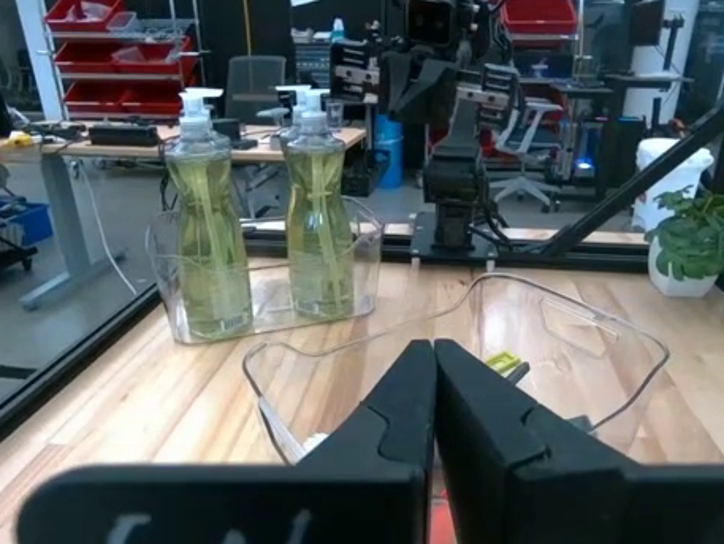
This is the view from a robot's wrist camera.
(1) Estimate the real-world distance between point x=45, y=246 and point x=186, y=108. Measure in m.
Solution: Straight line: 3.249 m.
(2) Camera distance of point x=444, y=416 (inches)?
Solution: Roughly 3.5 in.
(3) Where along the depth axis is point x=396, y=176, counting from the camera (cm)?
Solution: 417.4 cm, roughly.
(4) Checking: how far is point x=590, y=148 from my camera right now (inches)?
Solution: It's 146.5 in away.
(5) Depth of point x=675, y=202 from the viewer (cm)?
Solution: Maybe 60.8 cm.
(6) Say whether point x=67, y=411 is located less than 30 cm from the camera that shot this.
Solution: no
